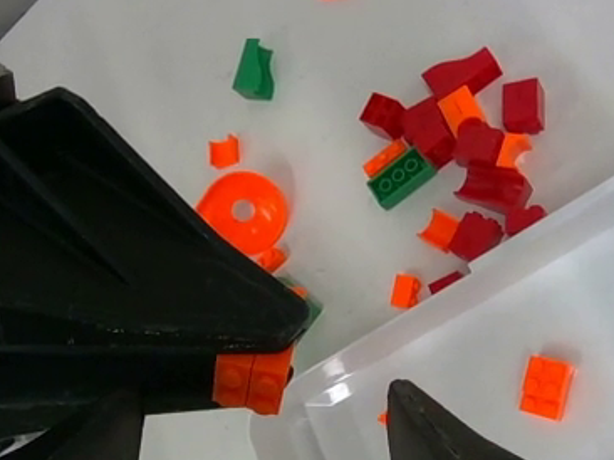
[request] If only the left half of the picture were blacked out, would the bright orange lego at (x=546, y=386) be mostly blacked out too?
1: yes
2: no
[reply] 2
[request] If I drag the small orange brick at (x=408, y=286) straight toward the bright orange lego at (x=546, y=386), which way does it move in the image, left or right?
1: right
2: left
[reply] 1
